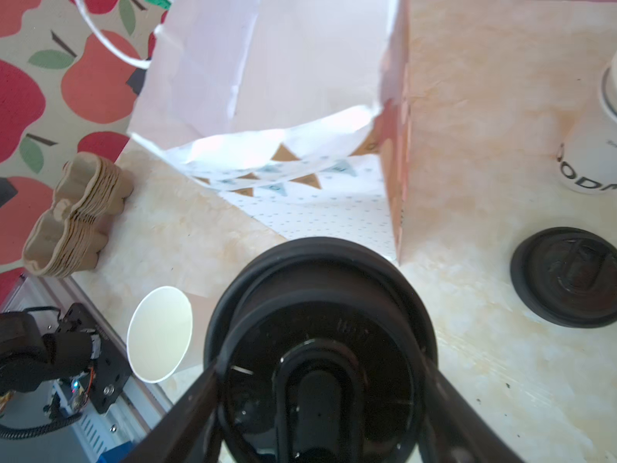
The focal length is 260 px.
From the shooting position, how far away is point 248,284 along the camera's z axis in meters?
0.095

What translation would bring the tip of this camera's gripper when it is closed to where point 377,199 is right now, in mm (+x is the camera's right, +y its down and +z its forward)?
(34, -62, 38)

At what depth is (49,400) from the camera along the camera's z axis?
46.6cm

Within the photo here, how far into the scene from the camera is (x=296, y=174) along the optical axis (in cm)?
11.8

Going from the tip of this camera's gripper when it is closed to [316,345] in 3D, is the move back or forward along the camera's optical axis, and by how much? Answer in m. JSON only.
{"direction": "back", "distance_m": 0.018}

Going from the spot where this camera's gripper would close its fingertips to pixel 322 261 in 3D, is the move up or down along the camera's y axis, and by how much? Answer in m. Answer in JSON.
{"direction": "up", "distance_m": 0.037}

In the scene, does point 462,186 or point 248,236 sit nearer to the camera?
point 462,186

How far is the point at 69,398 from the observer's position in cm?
45.4

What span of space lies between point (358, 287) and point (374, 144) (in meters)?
0.048

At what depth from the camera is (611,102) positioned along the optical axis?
180 mm

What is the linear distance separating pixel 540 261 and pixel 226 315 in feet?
0.954

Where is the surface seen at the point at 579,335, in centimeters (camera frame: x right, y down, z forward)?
(25.7, 9.2, 23.9)

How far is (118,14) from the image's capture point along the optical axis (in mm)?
553

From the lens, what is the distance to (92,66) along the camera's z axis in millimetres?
552

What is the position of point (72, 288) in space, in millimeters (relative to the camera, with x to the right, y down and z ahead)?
(-459, 103, 530)

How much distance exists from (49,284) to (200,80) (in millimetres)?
650

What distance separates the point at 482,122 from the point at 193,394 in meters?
0.398

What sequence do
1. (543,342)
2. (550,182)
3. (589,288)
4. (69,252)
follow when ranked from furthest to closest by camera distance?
(69,252)
(550,182)
(543,342)
(589,288)

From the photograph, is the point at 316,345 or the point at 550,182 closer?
the point at 316,345

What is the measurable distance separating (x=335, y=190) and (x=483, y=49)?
0.387 meters

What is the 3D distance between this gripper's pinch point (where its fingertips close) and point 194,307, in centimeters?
22.7

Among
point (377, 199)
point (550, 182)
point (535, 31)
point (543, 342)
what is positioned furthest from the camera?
point (535, 31)

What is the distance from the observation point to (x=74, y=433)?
0.432 metres

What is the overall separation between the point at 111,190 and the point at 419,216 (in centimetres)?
54.1

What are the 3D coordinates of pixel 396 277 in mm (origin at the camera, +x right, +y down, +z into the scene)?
(31, 15, 91)

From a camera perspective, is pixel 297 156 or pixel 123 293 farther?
pixel 123 293

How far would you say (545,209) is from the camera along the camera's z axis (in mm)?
273
